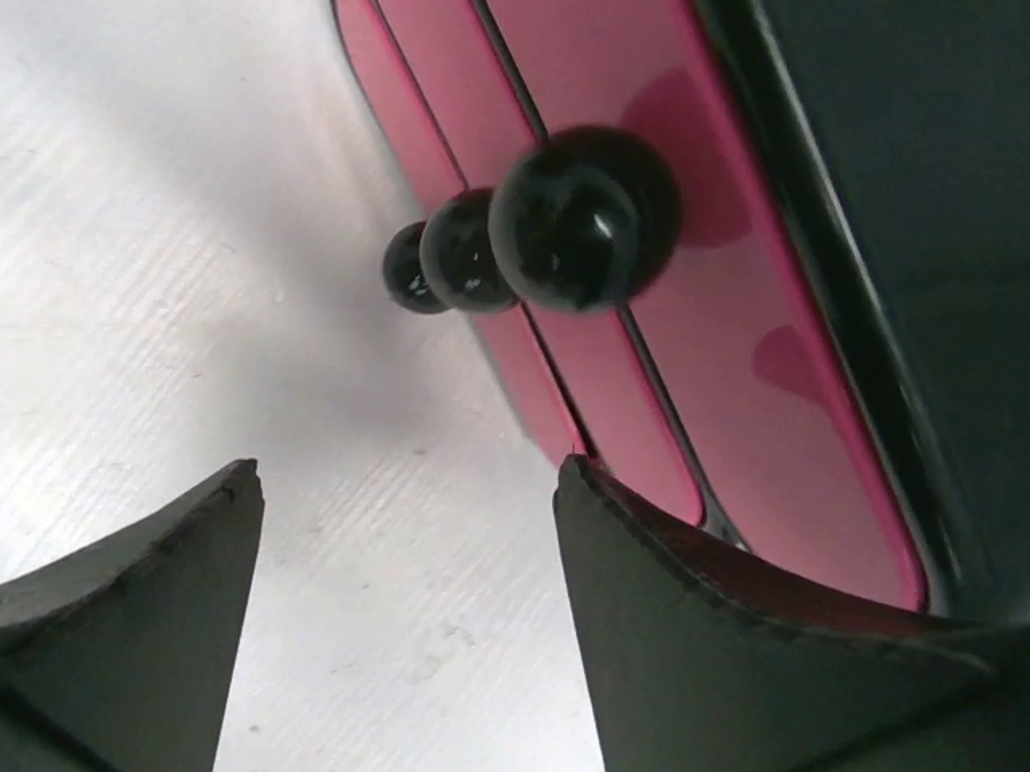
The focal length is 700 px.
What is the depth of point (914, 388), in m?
0.094
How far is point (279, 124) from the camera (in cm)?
24.9
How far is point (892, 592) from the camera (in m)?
0.110
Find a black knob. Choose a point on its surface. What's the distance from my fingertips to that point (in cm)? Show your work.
Where the fingertips would meet: at (409, 475), depth ≈ 14.9 cm
Black knob: at (586, 200), depth ≈ 10.8 cm
Ahead = object depth − fingertip depth = 10.8 − 14.9 = -4.1 cm
Right of the fingertips ≈ 2.8 cm
Down from the fingertips ≈ -4.8 cm
Total distance = √(ahead² + right² + down²) = √((-4.1)² + 2.8² + (-4.8)²) = 6.9 cm
